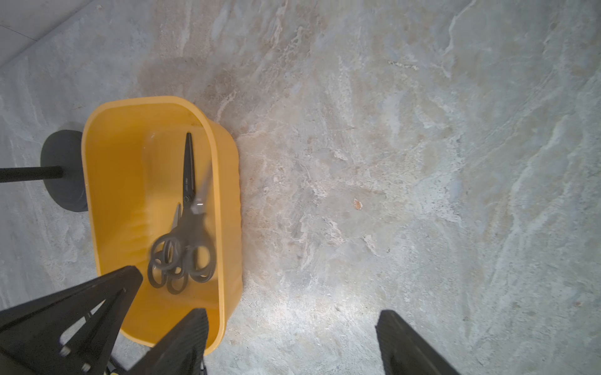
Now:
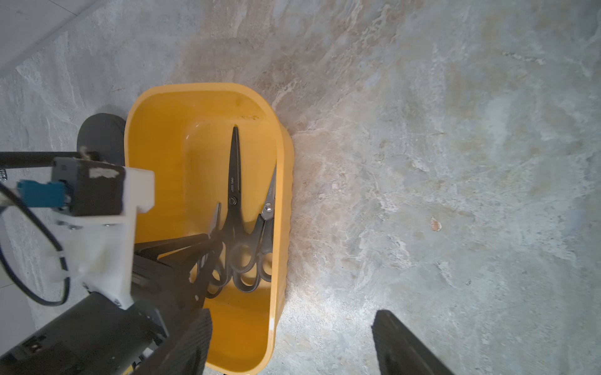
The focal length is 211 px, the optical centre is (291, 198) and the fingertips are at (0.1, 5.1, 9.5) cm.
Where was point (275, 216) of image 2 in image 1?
[215, 210]
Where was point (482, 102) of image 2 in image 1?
[379, 101]
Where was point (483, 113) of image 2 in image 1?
[381, 109]
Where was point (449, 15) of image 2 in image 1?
[347, 34]
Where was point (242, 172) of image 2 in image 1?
[196, 172]
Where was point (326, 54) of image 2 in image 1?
[258, 68]
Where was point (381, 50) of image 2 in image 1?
[300, 63]
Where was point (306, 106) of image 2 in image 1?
[246, 112]
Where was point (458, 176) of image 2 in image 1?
[369, 162]
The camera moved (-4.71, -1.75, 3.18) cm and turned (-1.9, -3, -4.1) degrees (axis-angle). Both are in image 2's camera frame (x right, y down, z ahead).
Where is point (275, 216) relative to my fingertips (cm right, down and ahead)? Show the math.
Same point in image 1: (215, 210)
Lens distortion: small
Corrected for the turn = (215, 210) rotated by (1.9, 3, 4.1) degrees = (227, 198)
Shift in x = 227 − 275 = -48 px
Pixels from centre = 227 − 291 = -64 px
Depth = (focal length × move right − pixels from centre × move ahead) / shift = (211 × (-4.71) − (-64) × 3.18) / (-48) = (-993.81 − (-203.52)) / (-48) = -790.29 / (-48) = 16.5 cm
Right of the camera = (x − centre x) × depth / focal length = (275 − 291) × 16.5 / 211 = -1.3 cm
Down from the camera = (y − centre y) × depth / focal length = (216 − 198) × 16.5 / 211 = 1.4 cm
Offset = (right, down, depth) − fingertips = (-1.3, 1.4, 16.5) − (0.1, 5.1, 9.5) = (-1.4, -3.7, 7.0) cm
Would the fingertips close on that exact spot? no
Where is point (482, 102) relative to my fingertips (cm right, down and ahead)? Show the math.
Same point in image 1: (379, 101)
Lens distortion: small
Corrected for the turn = (379, 101) rotated by (1.9, 3, 4.1) degrees = (401, 97)
Shift in x = 401 − 482 = -81 px
Pixels from centre = 401 − 291 = 110 px
Depth = (focal length × move right − pixels from centre × move ahead) / shift = (211 × (-4.71) − 110 × 3.18) / (-81) = (-993.81 − 349.8) / (-81) = -1343.61 / (-81) = 16.6 cm
Right of the camera ≈ 15.1 cm
Down from the camera ≈ -7.0 cm
Offset = (right, down, depth) − fingertips = (15.1, -7.0, 16.6) − (0.1, 5.1, 9.5) = (15.0, -12.1, 7.1) cm
Would the fingertips close on that exact spot? no
